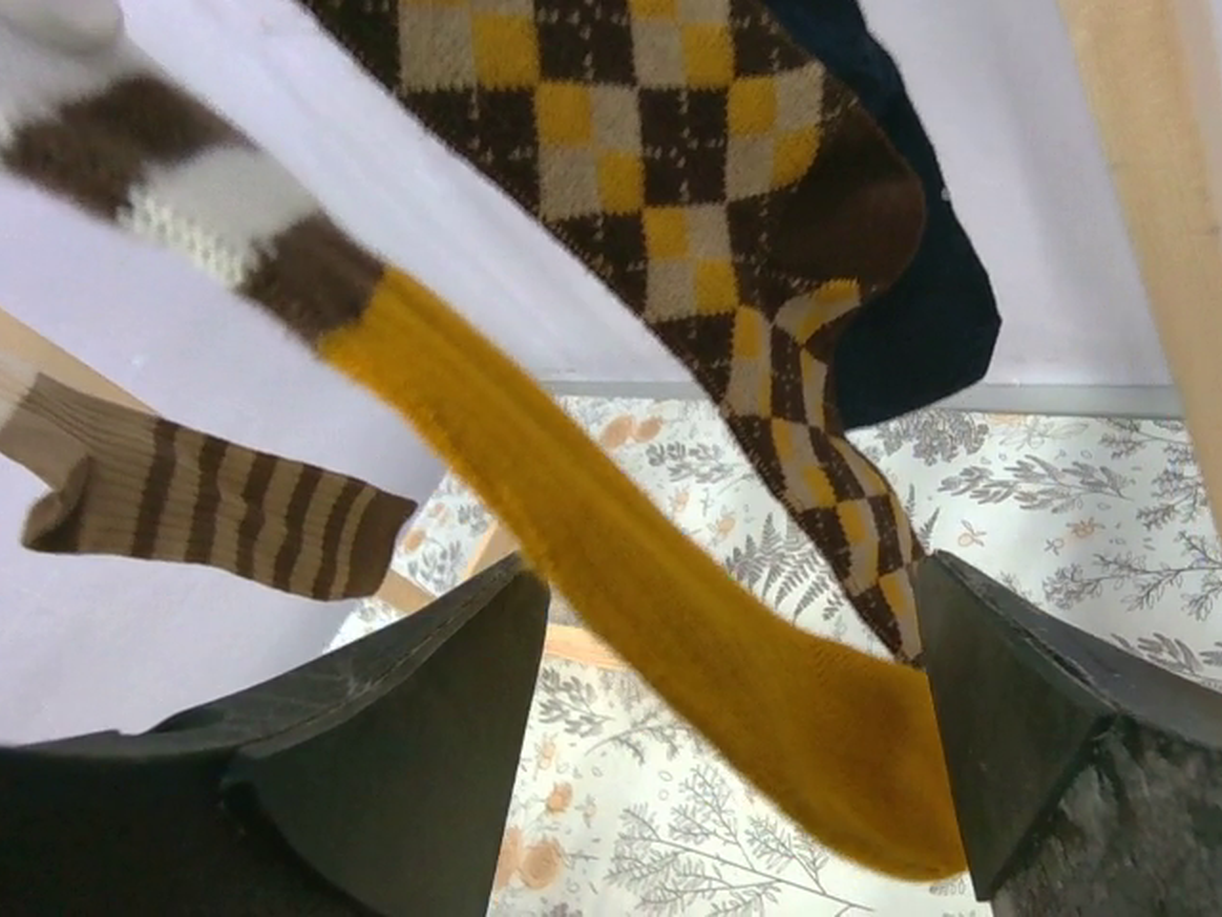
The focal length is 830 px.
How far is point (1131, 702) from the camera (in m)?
0.079
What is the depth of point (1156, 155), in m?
0.110
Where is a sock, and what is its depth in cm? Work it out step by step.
Location: (168, 495)
Edges: (111, 555), (163, 420)
Apparent size = sqrt((163 - 111)^2 + (555 - 420)^2) = 145 px
Real size: about 6.8 cm
Distance = focal length * real size / apparent size = 830 * 6.8 / 145 = 38.9 cm
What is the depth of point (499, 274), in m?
0.731
